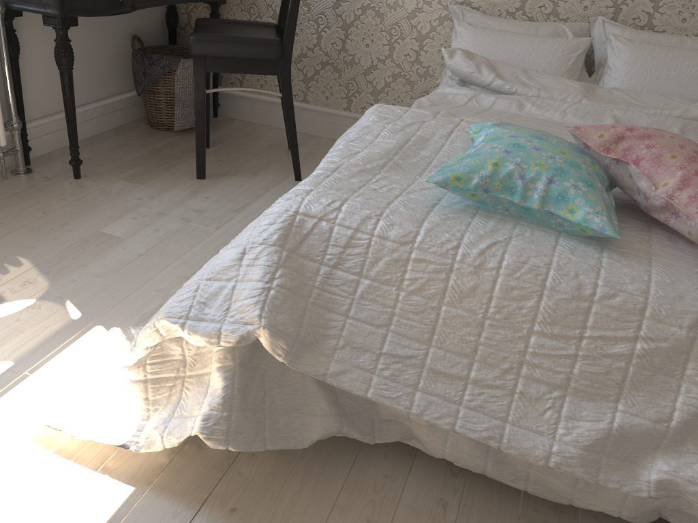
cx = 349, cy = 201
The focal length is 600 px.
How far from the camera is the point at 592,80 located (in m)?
2.40

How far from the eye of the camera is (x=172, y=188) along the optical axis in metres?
2.38

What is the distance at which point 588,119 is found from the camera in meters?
1.97

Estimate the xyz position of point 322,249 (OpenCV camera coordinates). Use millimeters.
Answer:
(-53, 95, 1178)

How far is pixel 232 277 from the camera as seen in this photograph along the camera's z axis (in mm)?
1154

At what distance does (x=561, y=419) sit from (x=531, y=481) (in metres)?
0.19

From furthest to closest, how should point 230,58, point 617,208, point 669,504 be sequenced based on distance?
point 230,58, point 617,208, point 669,504

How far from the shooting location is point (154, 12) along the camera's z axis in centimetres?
307

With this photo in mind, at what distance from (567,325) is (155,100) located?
239cm

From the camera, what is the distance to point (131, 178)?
2432 mm

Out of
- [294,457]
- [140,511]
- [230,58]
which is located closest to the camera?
[140,511]

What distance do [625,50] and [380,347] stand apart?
5.54 feet

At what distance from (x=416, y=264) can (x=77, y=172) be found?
175 centimetres

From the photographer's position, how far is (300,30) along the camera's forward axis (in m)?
2.96

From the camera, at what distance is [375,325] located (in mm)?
1128

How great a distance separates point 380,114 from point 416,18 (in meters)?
1.24

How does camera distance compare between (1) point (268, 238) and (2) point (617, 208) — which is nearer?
(1) point (268, 238)

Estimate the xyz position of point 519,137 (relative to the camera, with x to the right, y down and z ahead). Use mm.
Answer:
(356, -133, 1255)

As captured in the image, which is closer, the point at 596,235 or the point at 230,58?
the point at 596,235

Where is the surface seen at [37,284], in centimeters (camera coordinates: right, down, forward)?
(-89, 24, 172)

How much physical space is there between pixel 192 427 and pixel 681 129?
67.2 inches

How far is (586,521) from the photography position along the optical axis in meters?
1.16

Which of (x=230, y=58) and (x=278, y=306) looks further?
(x=230, y=58)
